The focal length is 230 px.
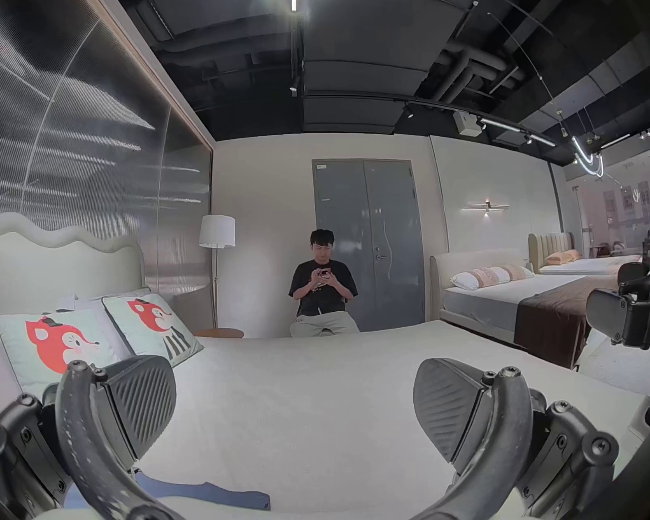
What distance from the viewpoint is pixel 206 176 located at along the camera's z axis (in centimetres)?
269.9

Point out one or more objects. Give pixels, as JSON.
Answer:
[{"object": "wavy headboard", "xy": [22, 250]}]

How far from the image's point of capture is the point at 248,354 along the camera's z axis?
1.054 m

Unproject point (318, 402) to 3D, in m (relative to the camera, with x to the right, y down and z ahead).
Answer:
(-0.011, 0.443, 0.647)

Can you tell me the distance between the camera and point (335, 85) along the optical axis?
205.9cm

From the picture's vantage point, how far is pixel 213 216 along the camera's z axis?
202.9 centimetres

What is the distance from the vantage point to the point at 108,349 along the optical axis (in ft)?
1.634

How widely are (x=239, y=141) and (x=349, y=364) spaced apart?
318.9cm

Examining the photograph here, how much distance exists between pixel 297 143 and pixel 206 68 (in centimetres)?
181.7

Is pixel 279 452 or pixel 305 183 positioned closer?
pixel 279 452

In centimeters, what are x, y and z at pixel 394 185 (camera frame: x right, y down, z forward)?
(98.5, -103.3, 309.6)

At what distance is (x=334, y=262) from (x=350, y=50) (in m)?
1.970

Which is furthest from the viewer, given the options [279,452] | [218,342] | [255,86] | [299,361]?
[255,86]

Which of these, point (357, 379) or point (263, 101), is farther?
point (263, 101)

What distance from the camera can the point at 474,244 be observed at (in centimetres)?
317.2

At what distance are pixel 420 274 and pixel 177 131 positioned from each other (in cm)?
344.6

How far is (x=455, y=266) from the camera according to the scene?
290.4 centimetres

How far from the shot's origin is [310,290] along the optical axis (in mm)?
1838
